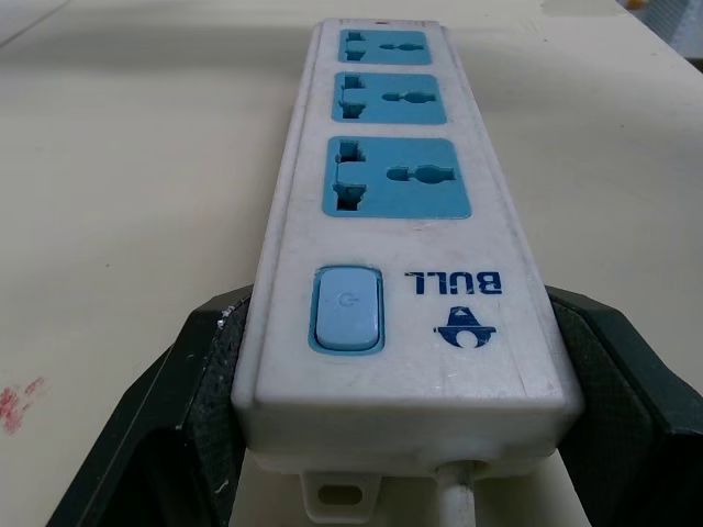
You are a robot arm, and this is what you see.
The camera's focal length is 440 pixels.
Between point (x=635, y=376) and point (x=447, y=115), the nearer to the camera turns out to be point (x=635, y=376).
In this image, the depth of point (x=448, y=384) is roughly 67 millimeters.
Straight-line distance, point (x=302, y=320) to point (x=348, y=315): 8 millimeters.
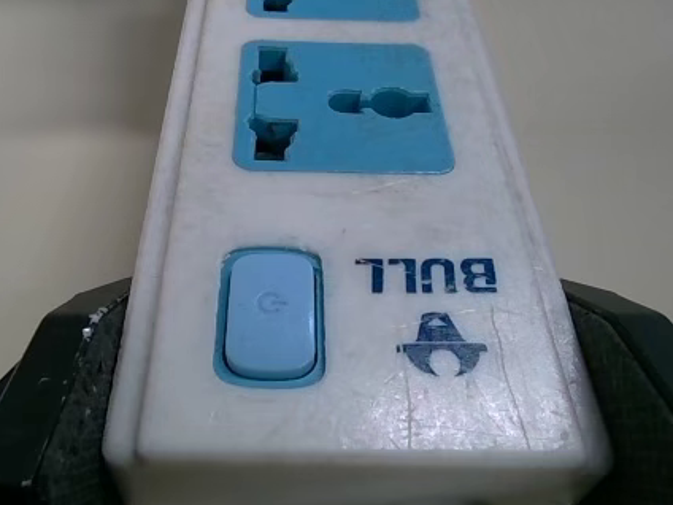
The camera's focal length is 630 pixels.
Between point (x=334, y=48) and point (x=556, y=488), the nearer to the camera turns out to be point (x=556, y=488).
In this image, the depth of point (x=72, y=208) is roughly 120 millimeters.
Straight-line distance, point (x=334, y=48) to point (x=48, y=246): 64 millimeters.
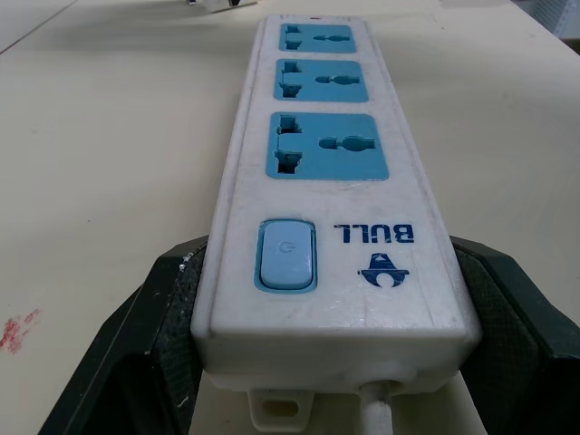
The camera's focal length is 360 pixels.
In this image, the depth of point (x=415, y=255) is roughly 76 millimeters.
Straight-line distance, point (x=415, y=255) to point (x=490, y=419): 34 millimeters.
